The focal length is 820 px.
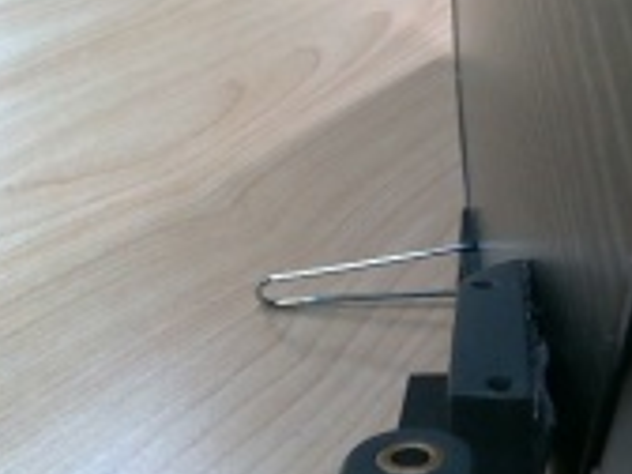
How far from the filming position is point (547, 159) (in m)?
0.10

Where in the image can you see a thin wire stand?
[351,276]

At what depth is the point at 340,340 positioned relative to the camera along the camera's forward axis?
27.5 centimetres

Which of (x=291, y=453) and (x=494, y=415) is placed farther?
(x=291, y=453)

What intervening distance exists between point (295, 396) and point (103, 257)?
3.05 inches

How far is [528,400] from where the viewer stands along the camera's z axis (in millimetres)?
81

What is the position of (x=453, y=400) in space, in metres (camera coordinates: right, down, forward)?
(0.014, 0.017, 0.083)

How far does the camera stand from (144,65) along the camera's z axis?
0.35 m

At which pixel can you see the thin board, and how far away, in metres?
(596, 156), 0.070 metres

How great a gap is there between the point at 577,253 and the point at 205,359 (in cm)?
19.8

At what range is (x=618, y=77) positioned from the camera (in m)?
0.06

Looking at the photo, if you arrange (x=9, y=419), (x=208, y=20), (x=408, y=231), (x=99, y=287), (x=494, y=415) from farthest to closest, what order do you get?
(x=208, y=20) → (x=408, y=231) → (x=99, y=287) → (x=9, y=419) → (x=494, y=415)

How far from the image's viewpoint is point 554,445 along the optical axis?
0.298 ft

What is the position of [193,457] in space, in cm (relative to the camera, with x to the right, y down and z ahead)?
(-3.4, 6.3, 24.3)

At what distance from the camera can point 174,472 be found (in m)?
0.24

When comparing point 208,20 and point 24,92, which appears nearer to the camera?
point 24,92

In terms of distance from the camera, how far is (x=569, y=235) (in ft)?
0.27

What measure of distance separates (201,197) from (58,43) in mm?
89

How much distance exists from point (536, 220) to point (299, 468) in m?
0.15
